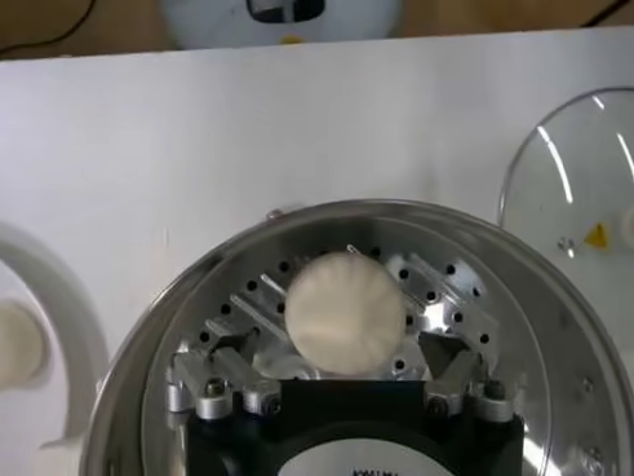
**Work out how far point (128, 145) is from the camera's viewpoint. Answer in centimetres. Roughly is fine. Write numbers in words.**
Forty-two centimetres.

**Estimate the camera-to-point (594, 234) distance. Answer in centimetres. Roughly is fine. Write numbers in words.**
Forty-five centimetres.

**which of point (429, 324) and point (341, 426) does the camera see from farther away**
Point (429, 324).

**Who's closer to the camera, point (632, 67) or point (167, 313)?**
Point (167, 313).

